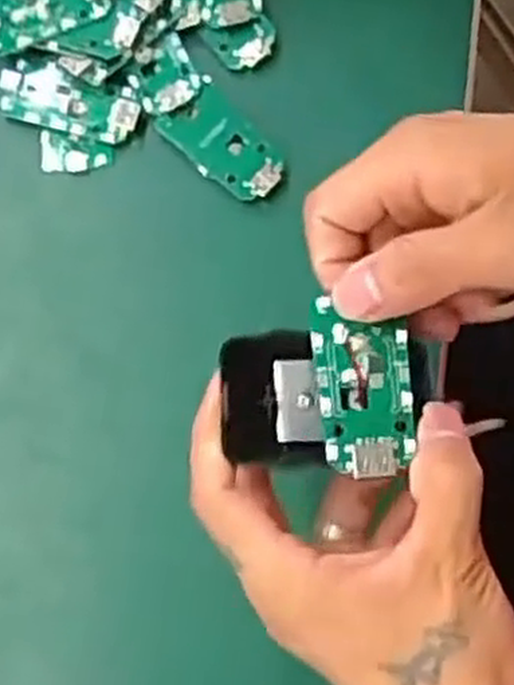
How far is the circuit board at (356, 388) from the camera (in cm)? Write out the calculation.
Edge pixels: (326, 295), (341, 474)
Real size ≈ 5.8 cm
Apparent size = √((341 - 326)² + (474 - 295)²) = 180 px
Focal length ≈ 940 px
Depth = focal length × real size / apparent size = 940 × 5.8 / 180 = 30.3 cm
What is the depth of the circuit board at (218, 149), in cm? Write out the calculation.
Edge pixels: (183, 107), (270, 197)
Real size ≈ 5.8 cm
Apparent size = √((270 - 183)² + (197 - 107)²) = 125 px
Depth = focal length × real size / apparent size = 940 × 5.8 / 125 = 43.6 cm
